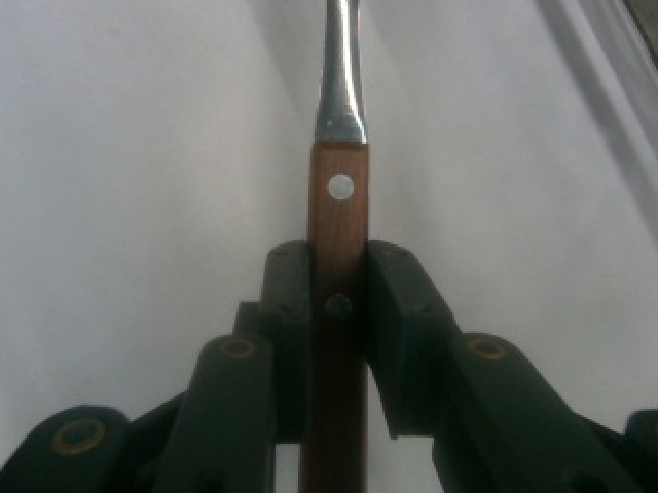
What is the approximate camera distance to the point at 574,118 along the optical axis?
0.150m

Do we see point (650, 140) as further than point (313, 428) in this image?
Yes

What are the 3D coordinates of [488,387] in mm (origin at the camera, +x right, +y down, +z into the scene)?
(21, 19, 61)

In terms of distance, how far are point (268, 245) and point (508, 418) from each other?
96 millimetres

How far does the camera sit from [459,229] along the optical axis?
145 mm

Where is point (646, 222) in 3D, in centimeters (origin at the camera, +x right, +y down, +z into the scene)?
(10.1, -0.8, 14.9)

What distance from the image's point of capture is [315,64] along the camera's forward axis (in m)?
0.145

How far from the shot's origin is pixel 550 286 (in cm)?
14.5

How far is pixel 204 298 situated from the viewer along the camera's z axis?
5.41 inches

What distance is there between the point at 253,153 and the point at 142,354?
72 millimetres

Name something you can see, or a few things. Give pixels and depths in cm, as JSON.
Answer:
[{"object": "wooden handle", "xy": [338, 220], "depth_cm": 8.7}]

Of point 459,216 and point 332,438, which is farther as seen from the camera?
point 459,216

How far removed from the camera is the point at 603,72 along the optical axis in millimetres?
151

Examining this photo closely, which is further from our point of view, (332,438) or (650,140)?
(650,140)

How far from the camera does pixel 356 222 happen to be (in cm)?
8.7

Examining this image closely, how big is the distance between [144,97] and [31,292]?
0.235ft

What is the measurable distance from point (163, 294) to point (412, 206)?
0.273 ft

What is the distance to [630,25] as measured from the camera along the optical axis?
0.496ft
